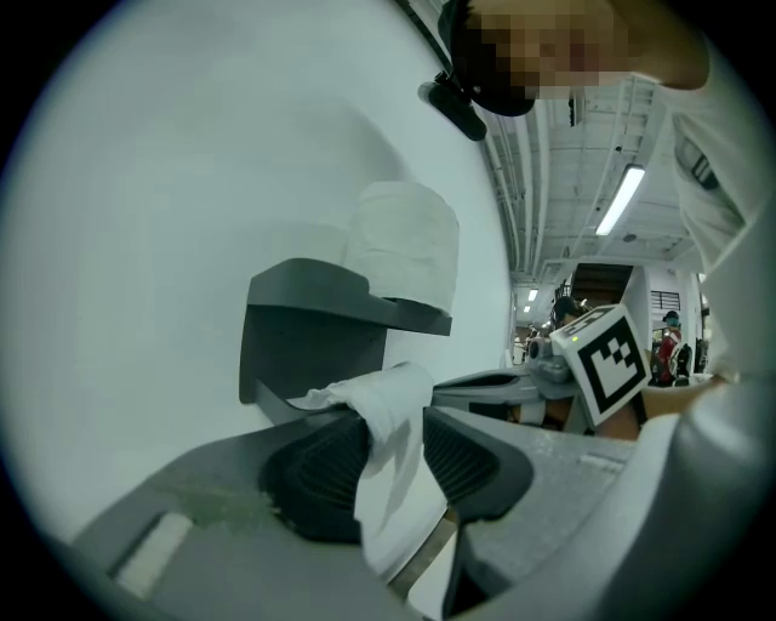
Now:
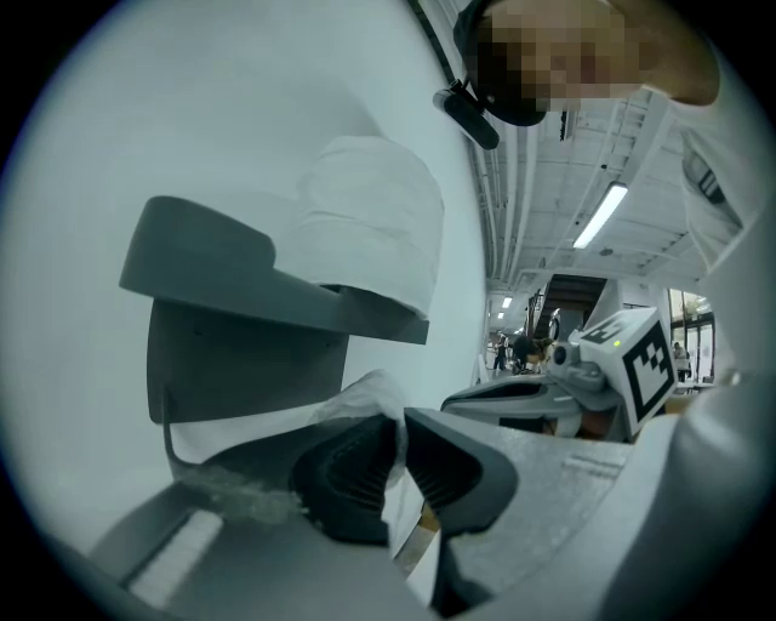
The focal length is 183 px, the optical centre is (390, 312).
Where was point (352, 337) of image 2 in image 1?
[390, 332]
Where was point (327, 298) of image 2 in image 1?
[389, 305]
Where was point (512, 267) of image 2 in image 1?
[535, 258]
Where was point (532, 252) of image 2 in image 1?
[555, 242]
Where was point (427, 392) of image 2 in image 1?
hidden
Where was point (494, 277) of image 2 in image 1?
[517, 269]
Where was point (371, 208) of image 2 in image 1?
[409, 243]
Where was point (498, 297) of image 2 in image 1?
[524, 290]
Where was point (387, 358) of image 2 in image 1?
[417, 351]
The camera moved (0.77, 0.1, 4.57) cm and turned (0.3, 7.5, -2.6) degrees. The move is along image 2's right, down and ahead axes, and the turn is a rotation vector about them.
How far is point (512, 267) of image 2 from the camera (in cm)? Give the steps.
Same point in image 1: (535, 258)
Lens distortion: too large to triangulate
Depth: about 297.2 cm
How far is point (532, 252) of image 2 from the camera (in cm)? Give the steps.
Same point in image 1: (555, 242)
Lens distortion: too large to triangulate
Depth: about 266.1 cm
